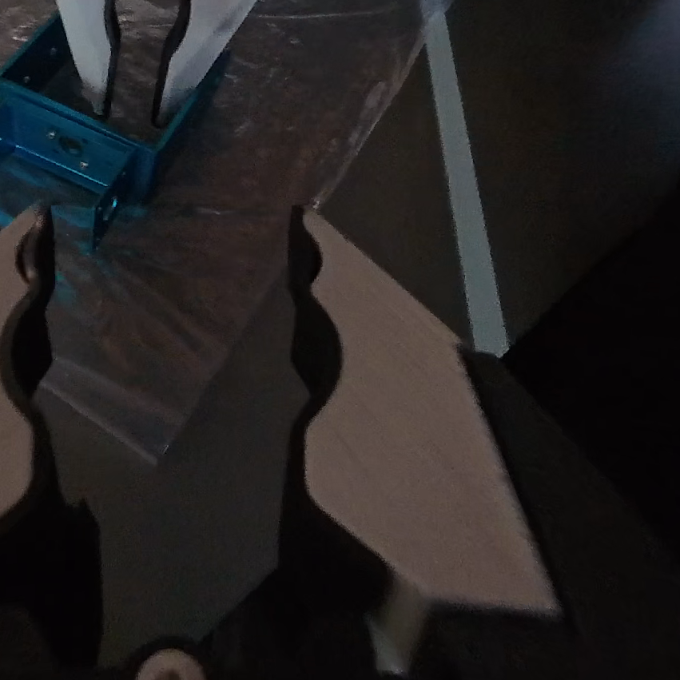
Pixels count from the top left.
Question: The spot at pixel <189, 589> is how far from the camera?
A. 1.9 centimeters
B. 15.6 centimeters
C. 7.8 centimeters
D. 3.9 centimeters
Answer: B

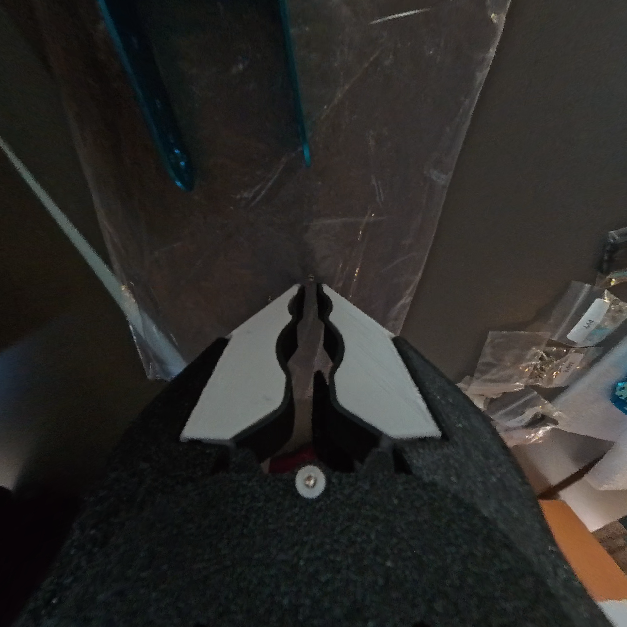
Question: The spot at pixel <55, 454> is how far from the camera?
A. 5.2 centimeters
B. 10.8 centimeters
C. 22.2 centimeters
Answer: C

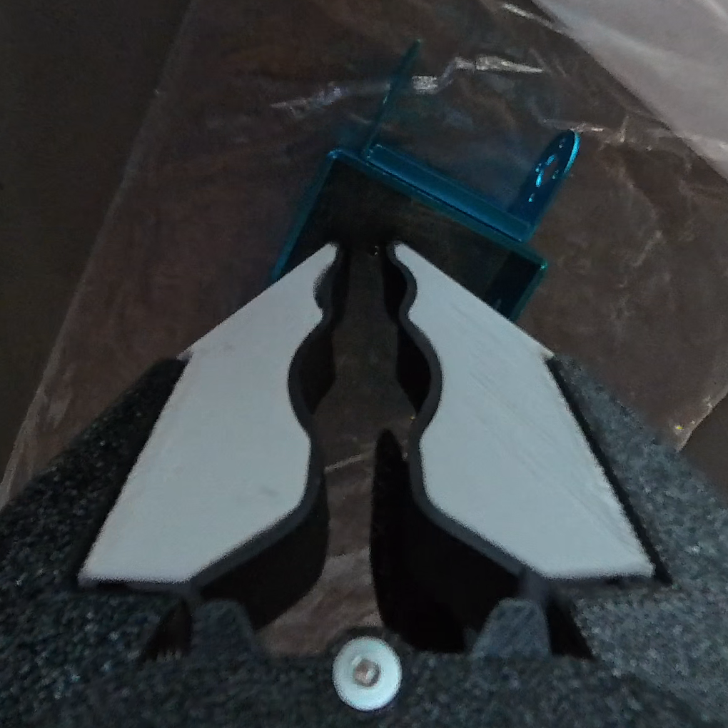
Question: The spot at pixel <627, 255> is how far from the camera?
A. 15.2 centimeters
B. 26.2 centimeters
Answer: A

